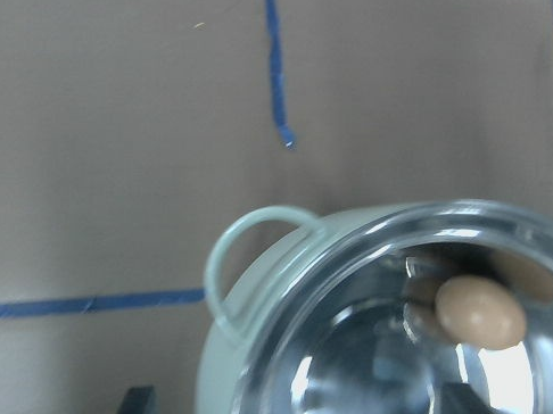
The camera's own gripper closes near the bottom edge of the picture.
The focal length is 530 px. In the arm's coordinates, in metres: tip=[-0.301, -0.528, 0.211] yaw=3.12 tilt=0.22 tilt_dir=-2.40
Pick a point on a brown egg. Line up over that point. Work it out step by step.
Brown egg: pixel (480, 315)
Spot straight below the gripper: (248, 341)
Gap right in the image ≈ 0.145 m
Gap up in the image ≈ 0.003 m
Image right, in the arm's axes = (cos(yaw), sin(yaw)) = (cos(3.12), sin(3.12)) = (-1.000, 0.022)
Image up, in the arm's axes = (-sin(yaw), cos(yaw)) = (-0.022, -1.000)
Move = gap right × image right + gap up × image up = 0.145 × (-1.000, 0.022) + 0.003 × (-0.022, -1.000) = (-0.145, 0.000) m
Target = tip + move = (-0.301, -0.528) + (-0.145, 0.000) = (-0.446, -0.528) m
Length of the move = √((-0.145)² + 0.000²) = 0.145 m
Lined up already (within 0.02 m)? 0.145 ≥ 0.02, so no
